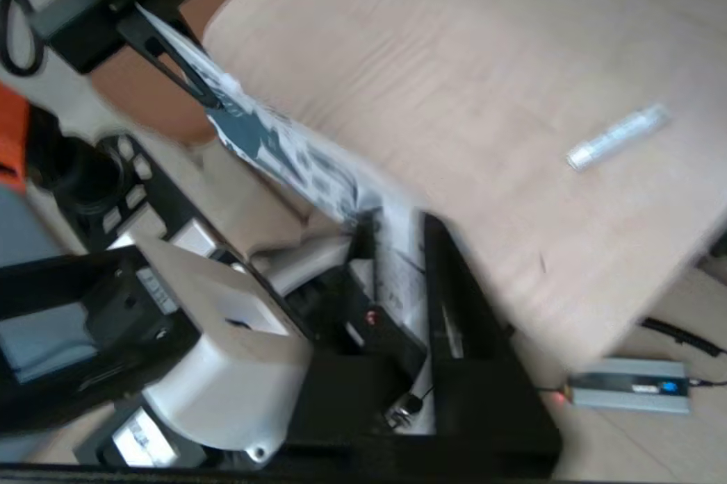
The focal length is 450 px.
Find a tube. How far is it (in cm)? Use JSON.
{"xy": [615, 137], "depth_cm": 33.2}
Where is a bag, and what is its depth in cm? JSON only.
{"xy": [275, 144], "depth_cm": 26.1}
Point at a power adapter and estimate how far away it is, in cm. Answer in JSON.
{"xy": [630, 394], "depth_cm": 94.4}
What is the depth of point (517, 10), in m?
0.39
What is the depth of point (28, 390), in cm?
24.6
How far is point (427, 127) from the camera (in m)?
0.38
